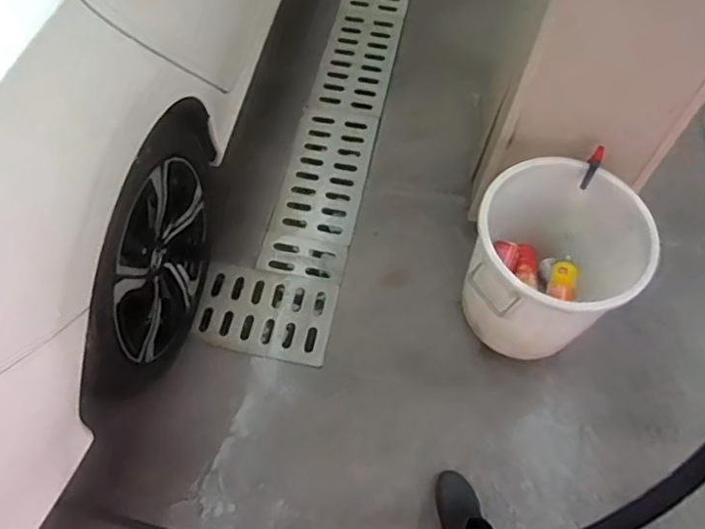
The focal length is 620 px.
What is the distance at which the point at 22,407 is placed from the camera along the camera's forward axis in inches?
42.99

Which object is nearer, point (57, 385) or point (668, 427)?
point (57, 385)

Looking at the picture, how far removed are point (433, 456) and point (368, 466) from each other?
168 millimetres

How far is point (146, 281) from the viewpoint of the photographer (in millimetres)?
1376

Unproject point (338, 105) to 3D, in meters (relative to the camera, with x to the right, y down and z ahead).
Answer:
(-0.048, -0.550, 2.142)

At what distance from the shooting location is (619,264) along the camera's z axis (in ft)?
5.25

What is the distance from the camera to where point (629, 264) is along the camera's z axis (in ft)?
5.17

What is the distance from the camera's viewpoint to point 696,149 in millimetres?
2028

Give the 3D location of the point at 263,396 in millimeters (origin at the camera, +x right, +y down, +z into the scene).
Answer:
(-236, 350, 1631)

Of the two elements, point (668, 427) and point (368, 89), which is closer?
point (668, 427)

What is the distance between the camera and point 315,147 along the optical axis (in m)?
2.05

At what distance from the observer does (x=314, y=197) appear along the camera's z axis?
1970 millimetres

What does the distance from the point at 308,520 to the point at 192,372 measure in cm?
47.3

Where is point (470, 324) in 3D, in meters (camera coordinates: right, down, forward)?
(0.322, 0.164, 1.694)

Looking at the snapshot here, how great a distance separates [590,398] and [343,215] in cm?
88.8

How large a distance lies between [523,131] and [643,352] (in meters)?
0.66

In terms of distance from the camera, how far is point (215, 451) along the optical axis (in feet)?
5.29

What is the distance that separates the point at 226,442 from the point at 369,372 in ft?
1.35

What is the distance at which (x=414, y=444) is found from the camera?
5.087ft

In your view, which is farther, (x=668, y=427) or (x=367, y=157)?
(x=367, y=157)

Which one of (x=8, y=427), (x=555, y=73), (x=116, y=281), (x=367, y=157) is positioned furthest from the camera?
(x=367, y=157)

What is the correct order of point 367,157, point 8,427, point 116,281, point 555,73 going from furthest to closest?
point 367,157 → point 555,73 → point 116,281 → point 8,427

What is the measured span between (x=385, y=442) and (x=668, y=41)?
110.1cm
